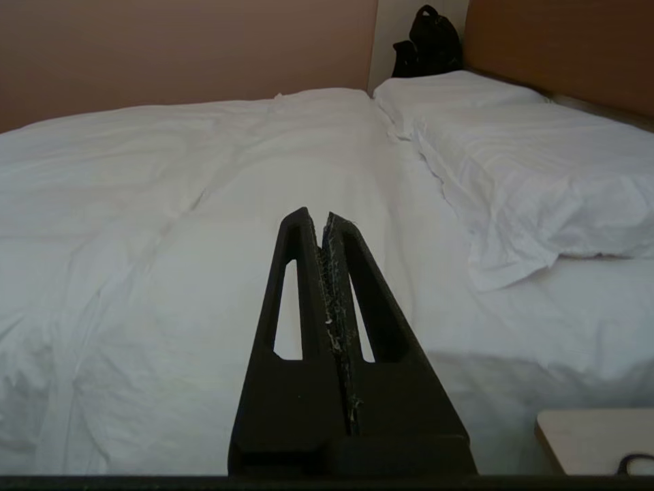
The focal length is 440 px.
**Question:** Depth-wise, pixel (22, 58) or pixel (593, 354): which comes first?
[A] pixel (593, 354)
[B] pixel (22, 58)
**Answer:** [A] pixel (593, 354)

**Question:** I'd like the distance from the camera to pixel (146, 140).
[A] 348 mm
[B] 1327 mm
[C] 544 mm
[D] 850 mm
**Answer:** [B] 1327 mm

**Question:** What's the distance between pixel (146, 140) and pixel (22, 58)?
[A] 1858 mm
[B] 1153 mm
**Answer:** [A] 1858 mm

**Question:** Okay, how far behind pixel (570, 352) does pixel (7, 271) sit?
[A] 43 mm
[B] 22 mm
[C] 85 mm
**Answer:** [C] 85 mm

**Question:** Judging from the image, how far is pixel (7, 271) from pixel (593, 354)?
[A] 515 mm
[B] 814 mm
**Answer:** [B] 814 mm

